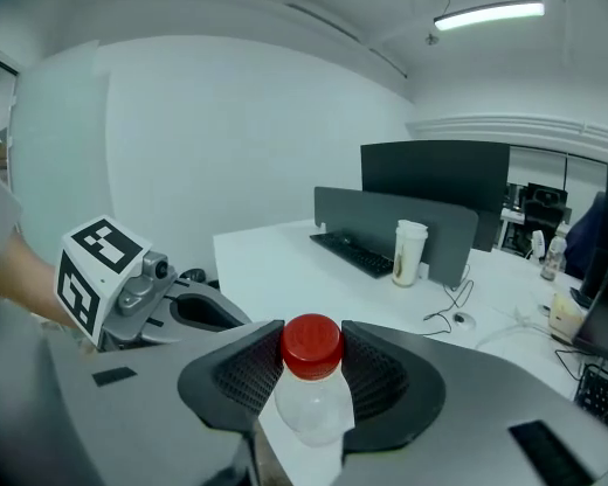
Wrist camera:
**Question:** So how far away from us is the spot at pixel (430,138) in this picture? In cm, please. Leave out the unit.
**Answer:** 210.5

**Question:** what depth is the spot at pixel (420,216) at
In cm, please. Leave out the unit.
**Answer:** 46.6

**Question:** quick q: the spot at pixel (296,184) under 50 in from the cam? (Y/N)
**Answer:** N

